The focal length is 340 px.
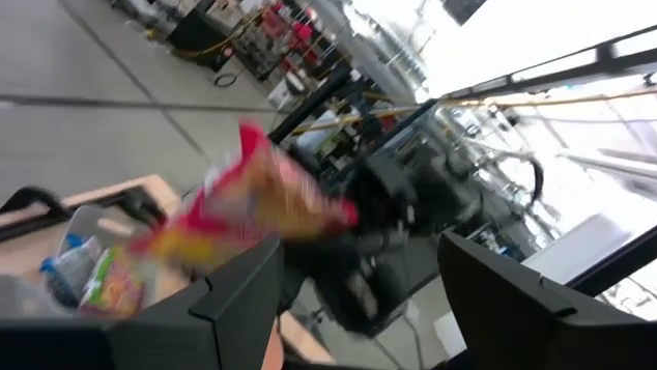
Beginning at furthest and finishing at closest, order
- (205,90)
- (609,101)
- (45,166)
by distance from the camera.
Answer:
1. (205,90)
2. (609,101)
3. (45,166)

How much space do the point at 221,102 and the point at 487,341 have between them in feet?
14.943

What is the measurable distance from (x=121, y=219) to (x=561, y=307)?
2.187 ft

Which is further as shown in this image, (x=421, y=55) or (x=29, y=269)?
(x=421, y=55)

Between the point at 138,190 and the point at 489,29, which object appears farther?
the point at 489,29

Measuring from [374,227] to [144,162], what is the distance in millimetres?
2390

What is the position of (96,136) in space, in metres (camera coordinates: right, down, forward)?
(-1.458, -0.306, 2.113)

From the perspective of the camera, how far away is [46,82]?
6.915ft

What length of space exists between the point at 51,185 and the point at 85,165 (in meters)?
0.270

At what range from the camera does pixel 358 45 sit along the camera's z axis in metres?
4.718

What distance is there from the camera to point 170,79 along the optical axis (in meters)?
3.562

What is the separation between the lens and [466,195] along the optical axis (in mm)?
332

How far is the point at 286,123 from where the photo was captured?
1209mm

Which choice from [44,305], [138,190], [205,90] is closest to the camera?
[44,305]

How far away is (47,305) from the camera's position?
404 millimetres

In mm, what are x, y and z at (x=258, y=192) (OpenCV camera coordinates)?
(-44, 5, 212)

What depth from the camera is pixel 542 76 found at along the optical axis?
2.282 m

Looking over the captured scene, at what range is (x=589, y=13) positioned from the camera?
7.761ft

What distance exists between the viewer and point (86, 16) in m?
3.088

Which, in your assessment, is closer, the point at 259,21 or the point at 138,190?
the point at 138,190

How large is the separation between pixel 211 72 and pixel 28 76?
9.428 ft

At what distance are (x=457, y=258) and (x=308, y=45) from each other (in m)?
5.135

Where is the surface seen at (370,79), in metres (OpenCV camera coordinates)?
(0.596, -1.501, 4.777)
